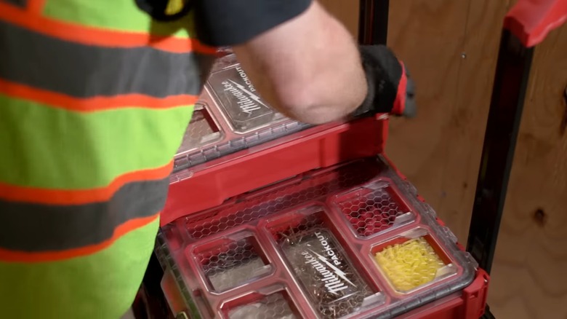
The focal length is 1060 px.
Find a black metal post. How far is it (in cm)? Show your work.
Location: (499, 148)
Edges: (480, 266), (517, 38)
Size in pixels = sqrt((517 - 480)**2 + (266 - 38)**2) = 231 px
Real size ~ 30.5 cm
Distance = focal length * real size / size in pixels = 1060 * 30.5 / 231 = 140.0 cm
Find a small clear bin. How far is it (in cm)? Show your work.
Location: (413, 261)
Edges: (371, 256), (456, 266)
Size in pixels = sqrt((456 - 371)**2 + (266 - 256)**2) = 86 px
Real size ~ 12.5 cm
Distance = focal length * real size / size in pixels = 1060 * 12.5 / 86 = 154.1 cm
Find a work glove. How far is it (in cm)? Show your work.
Location: (386, 84)
Edges: (373, 45), (396, 114)
Size in pixels = sqrt((396 - 373)**2 + (114 - 45)**2) = 73 px
Real size ~ 10.1 cm
Distance = focal length * real size / size in pixels = 1060 * 10.1 / 73 = 146.7 cm
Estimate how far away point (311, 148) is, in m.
1.66
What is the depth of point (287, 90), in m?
1.17
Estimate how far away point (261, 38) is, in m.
1.10
